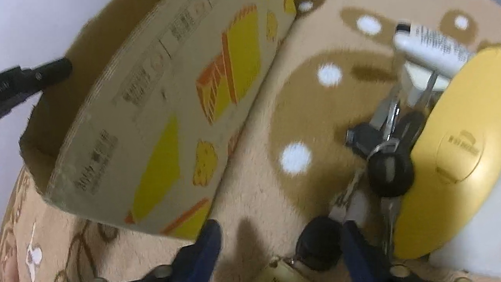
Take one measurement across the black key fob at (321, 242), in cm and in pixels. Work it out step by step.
True size ≈ 3.1 cm
Edge pixels: (309, 268), (333, 219)
Size in the image = √((333 - 309)² + (268 - 219)²) = 55 px
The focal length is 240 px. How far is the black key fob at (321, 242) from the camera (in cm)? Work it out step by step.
Depth = focal length · true size / size in the image = 240 · 3.1 / 55 = 13.5 cm
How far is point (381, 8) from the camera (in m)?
0.204
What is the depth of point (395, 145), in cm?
12.9
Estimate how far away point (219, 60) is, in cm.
13.0
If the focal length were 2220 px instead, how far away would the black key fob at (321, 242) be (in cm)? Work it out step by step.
Depth = focal length · true size / size in the image = 2220 · 3.1 / 55 = 125.1 cm
